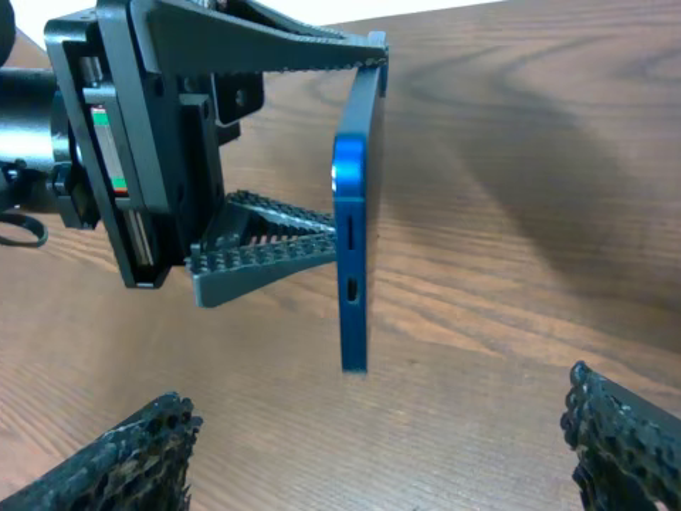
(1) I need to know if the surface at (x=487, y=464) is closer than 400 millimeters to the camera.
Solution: Yes
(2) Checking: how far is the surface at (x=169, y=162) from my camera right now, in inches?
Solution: The camera is 6.3 inches from the surface at (x=169, y=162).
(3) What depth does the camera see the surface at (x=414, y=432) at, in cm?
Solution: I'd say 30.1 centimeters.
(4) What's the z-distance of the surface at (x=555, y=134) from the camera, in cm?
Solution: Maybe 35.2 centimeters.
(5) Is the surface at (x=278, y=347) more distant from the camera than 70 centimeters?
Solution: No
